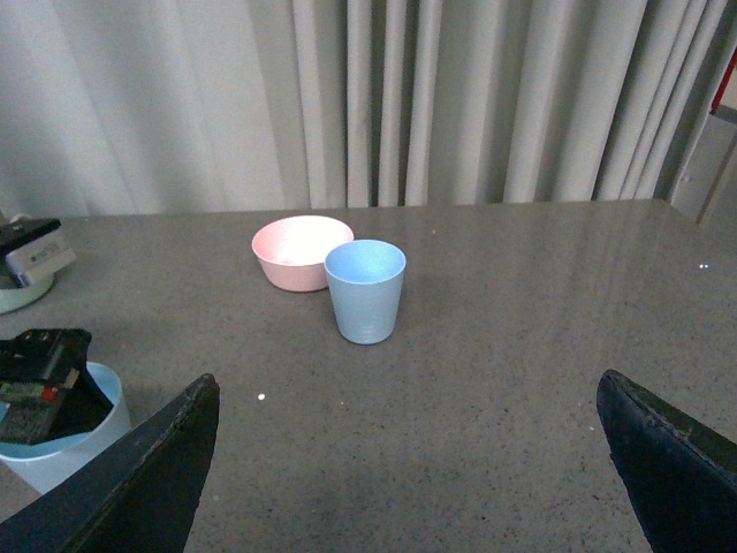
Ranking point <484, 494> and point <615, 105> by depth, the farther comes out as point <615, 105>.
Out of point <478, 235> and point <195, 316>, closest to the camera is point <195, 316>.
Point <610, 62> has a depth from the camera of 0.590 m.
